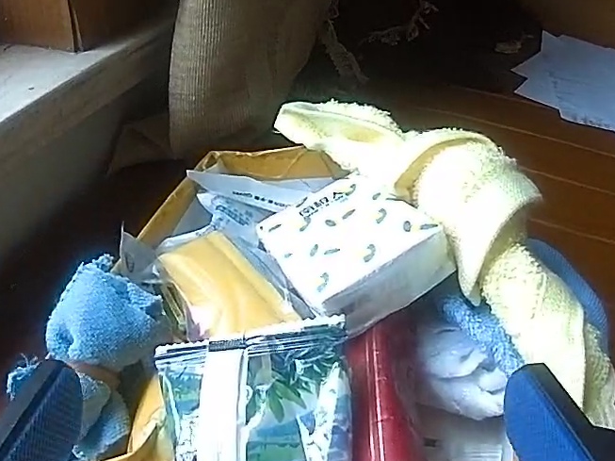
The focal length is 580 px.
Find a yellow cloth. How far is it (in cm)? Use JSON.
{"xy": [491, 205], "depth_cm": 19.9}
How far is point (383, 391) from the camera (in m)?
0.18
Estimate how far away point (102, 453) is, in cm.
19.1
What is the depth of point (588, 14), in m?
0.64
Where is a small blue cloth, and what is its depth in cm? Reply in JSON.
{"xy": [105, 323], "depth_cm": 19.9}
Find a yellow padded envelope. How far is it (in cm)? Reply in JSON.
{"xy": [226, 289], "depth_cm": 22.6}
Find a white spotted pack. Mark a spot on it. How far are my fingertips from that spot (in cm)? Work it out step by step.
Where the fingertips would meet: at (290, 355), depth ≈ 13.1 cm
White spotted pack: at (359, 257), depth ≈ 20.5 cm
Ahead = object depth - fingertip depth = 20.5 - 13.1 = 7.4 cm
Right of the fingertips ≈ 2.4 cm
Down from the fingertips ≈ -1.6 cm
Total distance = sqrt(ahead^2 + right^2 + down^2) = sqrt(7.4^2 + 2.4^2 + (-1.6)^2) = 7.9 cm
